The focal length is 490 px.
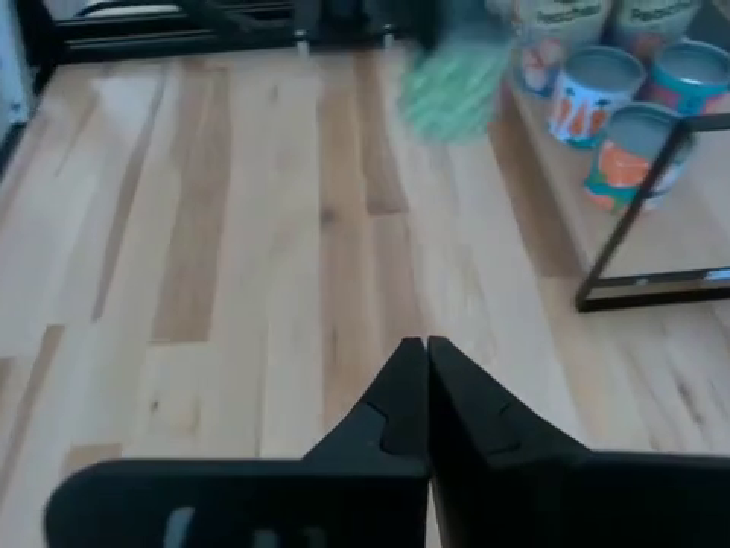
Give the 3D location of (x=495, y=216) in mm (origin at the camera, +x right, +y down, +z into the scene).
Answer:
(117, -51, 444)

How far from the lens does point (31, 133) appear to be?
541 millimetres

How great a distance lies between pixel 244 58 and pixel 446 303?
41.8 centimetres

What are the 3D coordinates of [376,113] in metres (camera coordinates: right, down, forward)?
(0.013, -0.174, 0.536)

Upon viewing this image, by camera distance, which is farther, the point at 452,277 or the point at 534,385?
the point at 452,277

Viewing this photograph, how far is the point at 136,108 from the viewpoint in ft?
1.833

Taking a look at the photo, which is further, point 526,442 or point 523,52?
point 523,52

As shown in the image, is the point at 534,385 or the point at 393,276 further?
the point at 393,276

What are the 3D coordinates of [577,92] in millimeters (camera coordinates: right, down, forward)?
(170, -145, 392)

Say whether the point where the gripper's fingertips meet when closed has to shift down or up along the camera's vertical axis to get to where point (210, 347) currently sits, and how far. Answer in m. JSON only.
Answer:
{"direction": "down", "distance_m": 0.037}

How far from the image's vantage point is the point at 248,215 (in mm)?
458

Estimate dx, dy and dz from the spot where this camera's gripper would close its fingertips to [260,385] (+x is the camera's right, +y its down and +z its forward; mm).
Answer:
(-88, 62, 252)

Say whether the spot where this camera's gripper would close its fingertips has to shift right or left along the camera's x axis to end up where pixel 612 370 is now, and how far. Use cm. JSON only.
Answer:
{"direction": "right", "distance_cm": 16.8}

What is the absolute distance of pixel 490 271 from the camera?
0.410m

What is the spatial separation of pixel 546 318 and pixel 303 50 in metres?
0.433

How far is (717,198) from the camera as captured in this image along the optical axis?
38.7cm

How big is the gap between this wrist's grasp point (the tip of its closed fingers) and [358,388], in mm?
256

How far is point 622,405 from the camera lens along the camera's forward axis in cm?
34.0

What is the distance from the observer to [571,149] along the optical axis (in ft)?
1.392

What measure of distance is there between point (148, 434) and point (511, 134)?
0.428 m

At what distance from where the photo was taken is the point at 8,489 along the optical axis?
32.6 centimetres

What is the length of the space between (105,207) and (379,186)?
0.261m

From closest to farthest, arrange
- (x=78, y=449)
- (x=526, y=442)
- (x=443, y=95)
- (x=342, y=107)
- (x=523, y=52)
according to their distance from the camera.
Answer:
(x=526, y=442) → (x=443, y=95) → (x=78, y=449) → (x=523, y=52) → (x=342, y=107)

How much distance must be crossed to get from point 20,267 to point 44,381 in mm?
123

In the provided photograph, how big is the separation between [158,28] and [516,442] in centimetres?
71.3

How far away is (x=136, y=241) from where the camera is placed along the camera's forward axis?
0.445 m

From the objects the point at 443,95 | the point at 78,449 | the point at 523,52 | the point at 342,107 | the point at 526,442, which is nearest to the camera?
the point at 526,442
